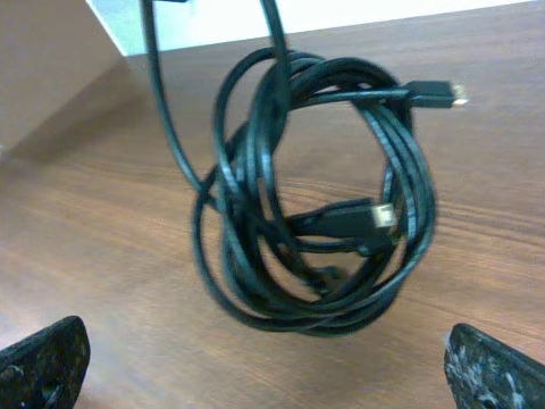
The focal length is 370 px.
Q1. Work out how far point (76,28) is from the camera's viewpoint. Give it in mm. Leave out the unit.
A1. 932

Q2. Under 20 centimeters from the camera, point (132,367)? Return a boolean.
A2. false

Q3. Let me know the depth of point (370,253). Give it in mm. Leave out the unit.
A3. 167

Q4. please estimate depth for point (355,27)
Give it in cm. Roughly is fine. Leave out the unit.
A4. 64

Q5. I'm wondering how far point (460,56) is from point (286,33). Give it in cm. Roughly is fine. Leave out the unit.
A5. 37

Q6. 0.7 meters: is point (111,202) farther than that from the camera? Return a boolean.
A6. false

